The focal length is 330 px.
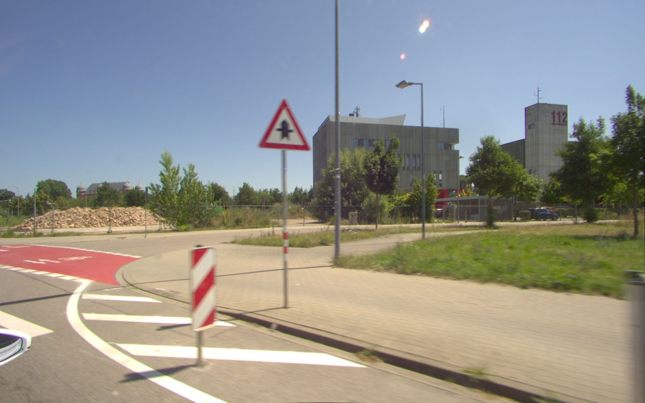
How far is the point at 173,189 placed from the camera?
27.7 m

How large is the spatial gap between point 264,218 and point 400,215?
1535 cm

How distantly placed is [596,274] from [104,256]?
14.4m

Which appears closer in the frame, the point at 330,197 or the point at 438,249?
the point at 438,249

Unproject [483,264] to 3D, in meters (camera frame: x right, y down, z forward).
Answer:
(3.71, 1.27, 7.64)

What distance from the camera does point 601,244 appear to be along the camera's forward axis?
460 inches

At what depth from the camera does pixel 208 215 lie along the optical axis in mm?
29108

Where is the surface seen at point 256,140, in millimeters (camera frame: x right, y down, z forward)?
(-935, -912, 4663)

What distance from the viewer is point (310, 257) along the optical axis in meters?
10.3

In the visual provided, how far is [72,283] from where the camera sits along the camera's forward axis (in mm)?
7161

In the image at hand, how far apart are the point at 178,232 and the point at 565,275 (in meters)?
25.8

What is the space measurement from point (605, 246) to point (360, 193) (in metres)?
27.1

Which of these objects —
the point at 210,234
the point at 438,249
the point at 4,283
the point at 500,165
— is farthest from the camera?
the point at 500,165

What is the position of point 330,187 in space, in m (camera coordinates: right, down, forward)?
(0.87, -2.26, 38.49)

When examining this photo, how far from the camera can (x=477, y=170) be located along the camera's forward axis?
86.4ft

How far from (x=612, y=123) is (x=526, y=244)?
336 inches

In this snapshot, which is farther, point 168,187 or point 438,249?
point 168,187

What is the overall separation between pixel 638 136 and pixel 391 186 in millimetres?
12554

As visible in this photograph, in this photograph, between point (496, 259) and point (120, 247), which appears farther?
point (120, 247)

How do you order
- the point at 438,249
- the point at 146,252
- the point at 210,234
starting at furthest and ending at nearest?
the point at 210,234 → the point at 146,252 → the point at 438,249

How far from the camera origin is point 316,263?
888cm

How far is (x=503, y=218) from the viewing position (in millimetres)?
46050

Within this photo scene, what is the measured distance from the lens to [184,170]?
2863 centimetres
